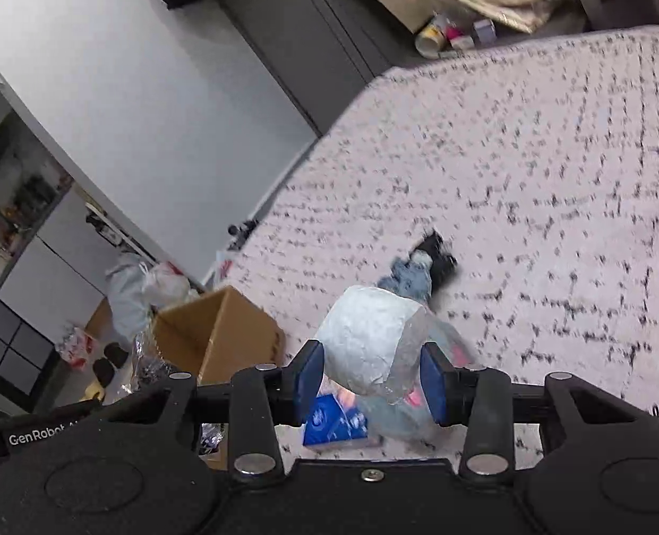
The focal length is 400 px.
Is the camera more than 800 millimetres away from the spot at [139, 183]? Yep.
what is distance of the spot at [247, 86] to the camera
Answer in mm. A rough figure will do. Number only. 1612
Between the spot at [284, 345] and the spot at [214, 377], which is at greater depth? spot at [284, 345]
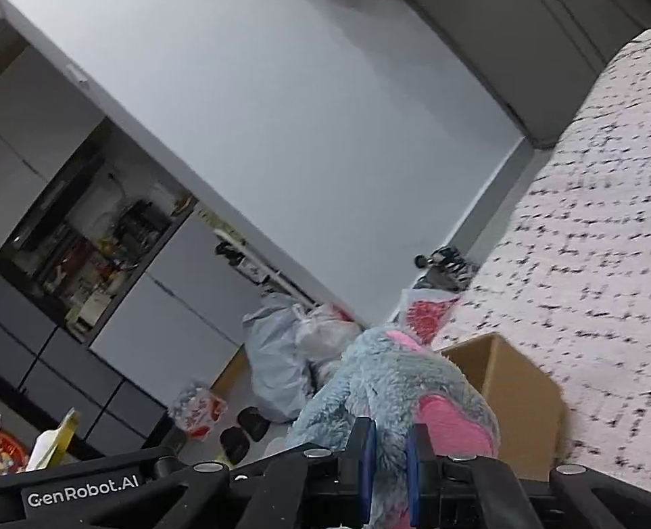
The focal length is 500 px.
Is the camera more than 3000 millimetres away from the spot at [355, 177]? Nope.
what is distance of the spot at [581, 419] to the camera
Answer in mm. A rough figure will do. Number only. 318
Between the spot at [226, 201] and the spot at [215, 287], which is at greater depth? spot at [215, 287]
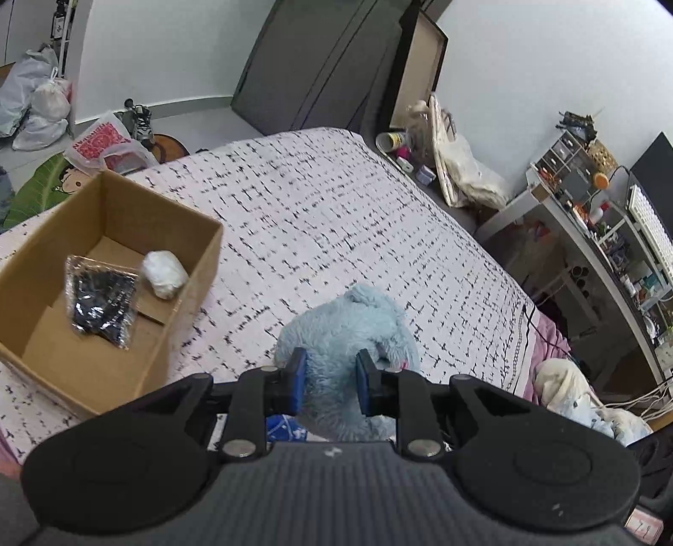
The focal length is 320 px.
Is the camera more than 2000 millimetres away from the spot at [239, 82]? Nope.
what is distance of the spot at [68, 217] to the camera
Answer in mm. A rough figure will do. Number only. 212
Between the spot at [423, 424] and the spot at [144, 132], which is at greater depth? spot at [144, 132]
